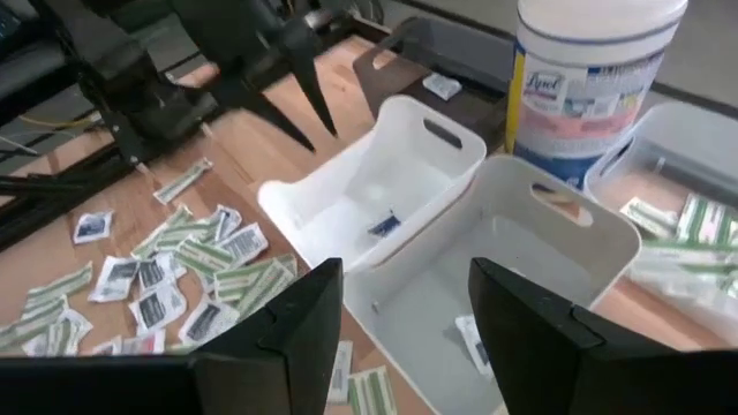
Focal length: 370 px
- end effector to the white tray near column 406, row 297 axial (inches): 7.9
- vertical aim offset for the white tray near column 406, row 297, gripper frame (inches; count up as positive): -5.8
